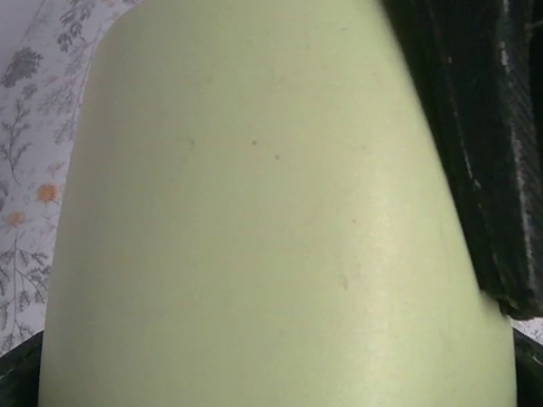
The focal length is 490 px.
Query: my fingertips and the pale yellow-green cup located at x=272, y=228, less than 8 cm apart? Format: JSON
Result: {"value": true}
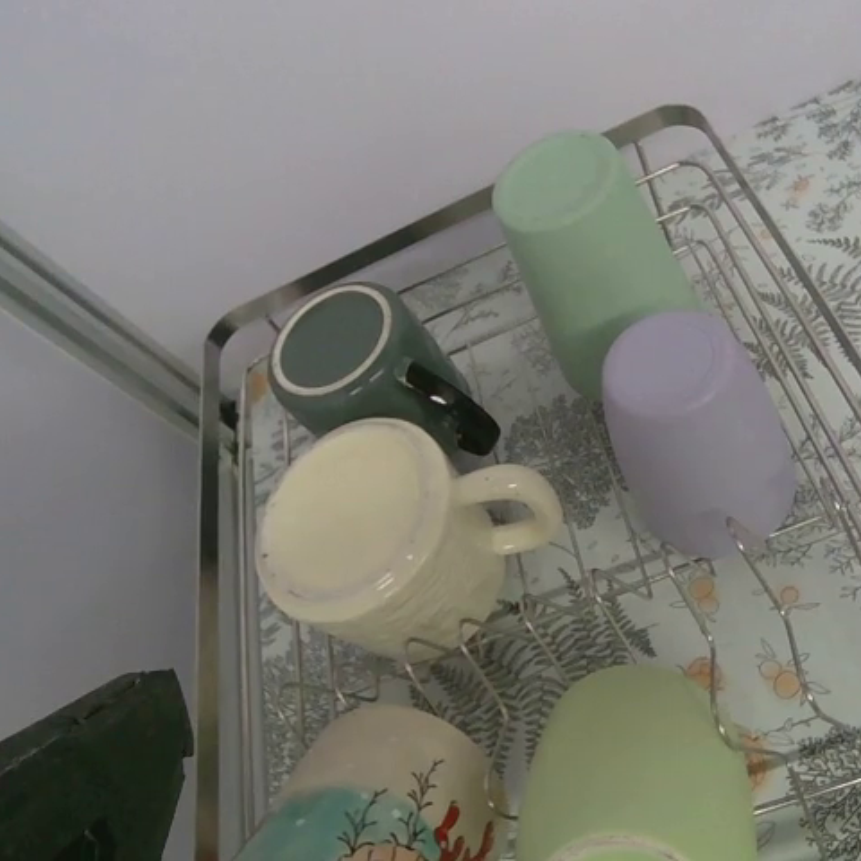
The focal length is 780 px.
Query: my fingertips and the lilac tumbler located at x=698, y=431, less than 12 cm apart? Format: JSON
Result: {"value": false}
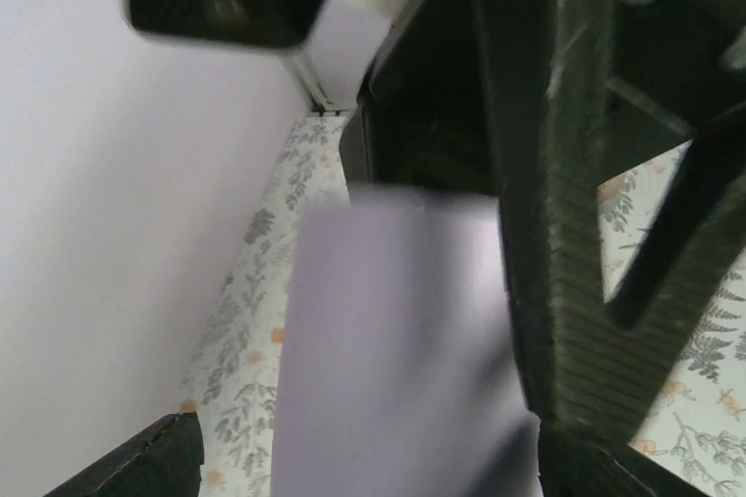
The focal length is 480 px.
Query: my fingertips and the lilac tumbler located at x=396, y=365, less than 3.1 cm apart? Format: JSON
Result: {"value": true}
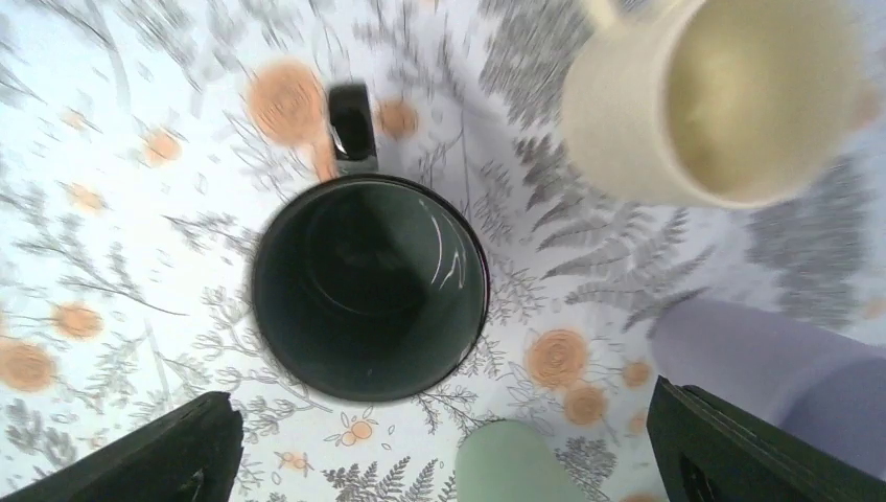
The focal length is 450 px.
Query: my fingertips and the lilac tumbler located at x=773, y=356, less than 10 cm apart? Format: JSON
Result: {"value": false}
